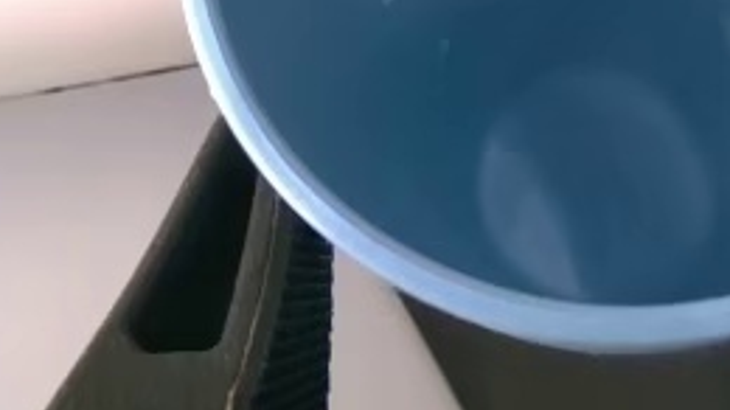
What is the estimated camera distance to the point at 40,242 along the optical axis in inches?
21.38

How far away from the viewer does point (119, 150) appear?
0.58m

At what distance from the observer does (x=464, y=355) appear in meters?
0.49

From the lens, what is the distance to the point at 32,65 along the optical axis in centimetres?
58.1

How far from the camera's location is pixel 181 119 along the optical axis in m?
0.60

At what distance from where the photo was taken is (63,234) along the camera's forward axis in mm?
547
